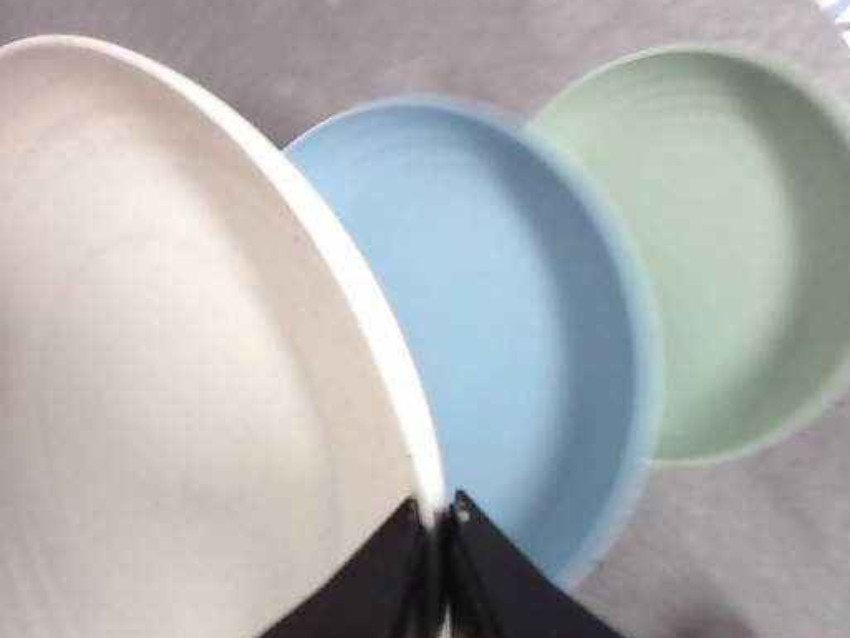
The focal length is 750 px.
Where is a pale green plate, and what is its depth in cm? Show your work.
Position in the image: (734, 174)
Edges: (662, 51), (804, 421)
Apparent size = sqrt((804 - 662)**2 + (421 - 51)**2) = 396 px
Real size ~ 17.9 cm
Depth = focal length * real size / apparent size = 750 * 17.9 / 396 = 33.9 cm
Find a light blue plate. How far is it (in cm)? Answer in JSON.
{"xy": [502, 265], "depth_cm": 27.7}
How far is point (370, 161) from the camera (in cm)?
28.6
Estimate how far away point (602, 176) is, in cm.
39.2
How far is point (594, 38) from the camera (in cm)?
53.1
